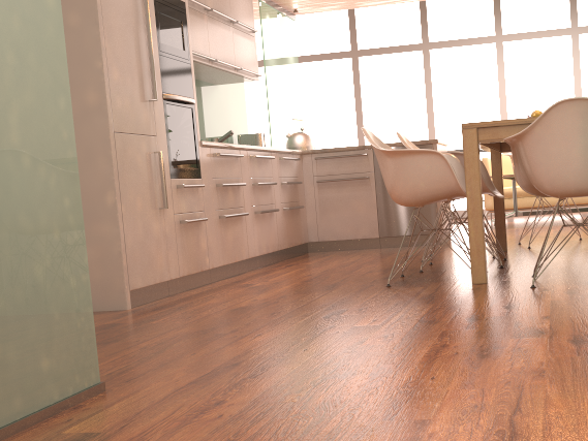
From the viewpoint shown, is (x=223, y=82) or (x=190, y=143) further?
(x=223, y=82)

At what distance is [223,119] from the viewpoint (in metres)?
8.29

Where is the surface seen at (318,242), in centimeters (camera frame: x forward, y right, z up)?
(806, 22, -19)

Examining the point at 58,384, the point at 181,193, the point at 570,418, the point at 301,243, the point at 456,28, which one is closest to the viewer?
the point at 570,418

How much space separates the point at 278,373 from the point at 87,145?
2.41 meters

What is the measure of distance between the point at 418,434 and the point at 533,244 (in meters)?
5.30

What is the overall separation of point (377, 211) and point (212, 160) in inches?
89.7

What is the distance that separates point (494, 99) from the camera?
41.1 feet

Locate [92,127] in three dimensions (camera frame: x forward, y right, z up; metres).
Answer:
(4.71, -1.00, 0.46)

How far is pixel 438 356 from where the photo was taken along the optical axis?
2715 mm

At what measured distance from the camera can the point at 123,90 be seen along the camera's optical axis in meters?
4.87

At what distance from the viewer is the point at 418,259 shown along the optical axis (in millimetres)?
6365

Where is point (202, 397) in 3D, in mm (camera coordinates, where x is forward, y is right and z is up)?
(2455, -246, -474)

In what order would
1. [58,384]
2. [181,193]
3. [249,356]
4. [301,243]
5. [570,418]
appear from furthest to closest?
1. [301,243]
2. [181,193]
3. [249,356]
4. [58,384]
5. [570,418]

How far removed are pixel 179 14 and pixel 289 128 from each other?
4.80 meters

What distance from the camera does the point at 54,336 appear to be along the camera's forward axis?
2.45 meters

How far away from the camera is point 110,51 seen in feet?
15.6

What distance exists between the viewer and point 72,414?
7.83ft

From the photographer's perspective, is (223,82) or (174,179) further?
(223,82)

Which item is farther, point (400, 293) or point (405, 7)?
point (405, 7)

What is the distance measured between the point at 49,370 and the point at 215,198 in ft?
11.9

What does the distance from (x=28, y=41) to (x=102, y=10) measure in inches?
93.0

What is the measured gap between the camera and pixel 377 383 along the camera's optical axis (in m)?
2.42
